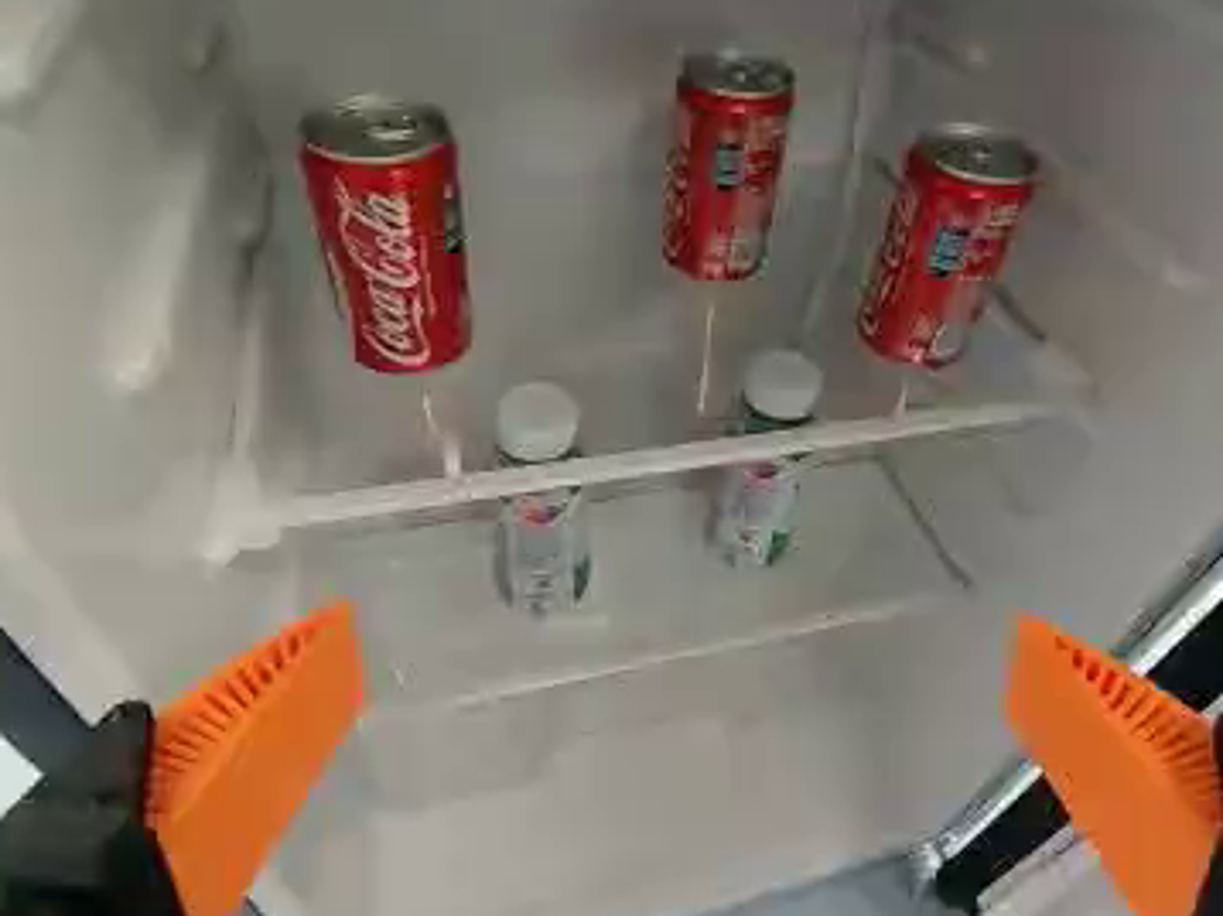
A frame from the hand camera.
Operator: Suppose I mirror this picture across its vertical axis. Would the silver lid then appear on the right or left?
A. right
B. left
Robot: A.
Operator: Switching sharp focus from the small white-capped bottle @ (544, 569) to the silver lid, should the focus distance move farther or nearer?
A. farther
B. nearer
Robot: B.
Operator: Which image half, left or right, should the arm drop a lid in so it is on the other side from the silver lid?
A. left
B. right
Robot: B.
